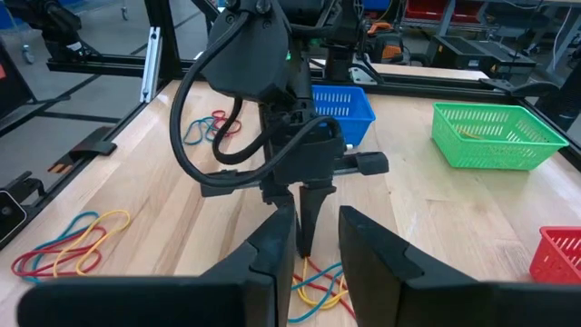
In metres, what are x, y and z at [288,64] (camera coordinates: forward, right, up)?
(0.211, -0.003, 0.071)

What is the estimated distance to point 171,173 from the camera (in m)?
0.403

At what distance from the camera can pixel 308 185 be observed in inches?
10.93

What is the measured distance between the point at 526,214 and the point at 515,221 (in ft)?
0.077

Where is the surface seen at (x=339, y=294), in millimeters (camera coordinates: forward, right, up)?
(275, 44, -122)

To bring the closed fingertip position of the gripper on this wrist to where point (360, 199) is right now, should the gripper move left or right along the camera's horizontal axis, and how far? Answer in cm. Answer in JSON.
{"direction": "right", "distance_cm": 7.8}

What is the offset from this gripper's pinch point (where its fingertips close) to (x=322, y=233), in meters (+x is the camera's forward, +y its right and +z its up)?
(0.224, 0.025, -0.060)

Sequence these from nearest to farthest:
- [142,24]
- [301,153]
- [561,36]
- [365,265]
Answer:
[365,265] → [301,153] → [561,36] → [142,24]

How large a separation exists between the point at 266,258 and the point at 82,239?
1.105 ft

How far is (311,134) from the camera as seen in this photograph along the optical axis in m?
0.237

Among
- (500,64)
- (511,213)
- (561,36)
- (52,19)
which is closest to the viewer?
(511,213)

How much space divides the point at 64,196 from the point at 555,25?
4.225m

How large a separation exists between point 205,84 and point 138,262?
429 mm

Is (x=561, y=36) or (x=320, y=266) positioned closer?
(x=320, y=266)

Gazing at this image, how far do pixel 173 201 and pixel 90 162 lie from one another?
159 millimetres

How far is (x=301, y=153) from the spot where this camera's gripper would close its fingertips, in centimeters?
12.8

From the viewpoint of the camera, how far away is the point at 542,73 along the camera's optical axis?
286.9 cm

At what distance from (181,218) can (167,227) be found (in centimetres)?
1.8

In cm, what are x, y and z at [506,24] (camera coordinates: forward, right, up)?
(300.4, 221.3, 144.8)

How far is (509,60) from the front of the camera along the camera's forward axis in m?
1.869

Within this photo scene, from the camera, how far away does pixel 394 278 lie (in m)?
0.063

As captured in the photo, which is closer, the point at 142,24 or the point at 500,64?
the point at 500,64

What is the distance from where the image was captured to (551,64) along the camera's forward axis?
9.694ft

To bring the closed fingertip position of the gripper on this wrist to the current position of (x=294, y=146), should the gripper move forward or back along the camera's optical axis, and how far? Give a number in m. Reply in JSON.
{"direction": "forward", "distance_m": 0.117}

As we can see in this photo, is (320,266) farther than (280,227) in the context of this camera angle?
Yes

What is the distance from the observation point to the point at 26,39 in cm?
307.4

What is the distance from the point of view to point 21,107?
2.135 m
